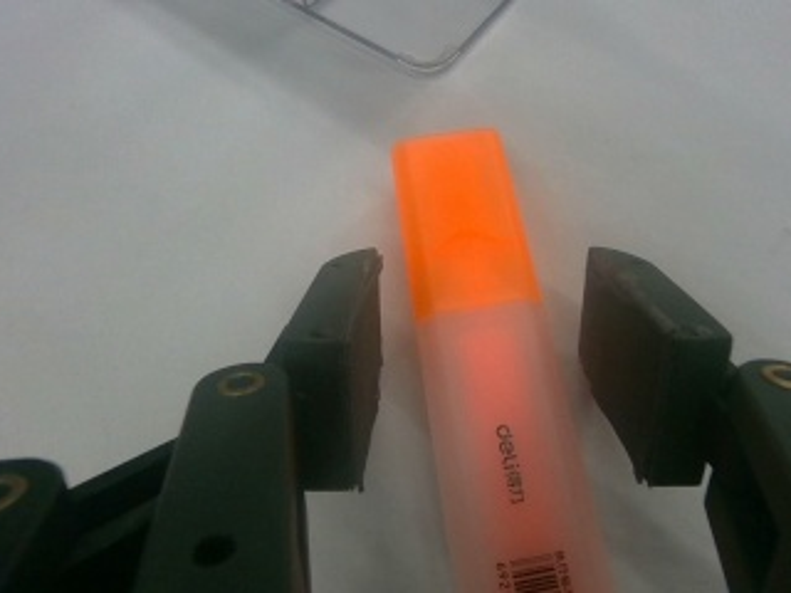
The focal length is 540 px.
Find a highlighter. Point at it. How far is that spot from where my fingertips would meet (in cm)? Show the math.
Where the fingertips would meet: pixel (486, 327), depth ~ 11.2 cm
Highlighter: pixel (483, 359), depth ~ 9.4 cm
Forward = object depth - fingertip depth = 9.4 - 11.2 = -1.8 cm
Right of the fingertips ~ -0.2 cm
Down from the fingertips ~ 0.4 cm
Straight-line distance = sqrt(forward**2 + right**2 + down**2) = sqrt((-1.8)**2 + (-0.2)**2 + 0.4**2) = 1.9 cm
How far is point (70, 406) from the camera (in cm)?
10.7
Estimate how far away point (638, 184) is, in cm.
12.6
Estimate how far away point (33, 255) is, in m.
0.120
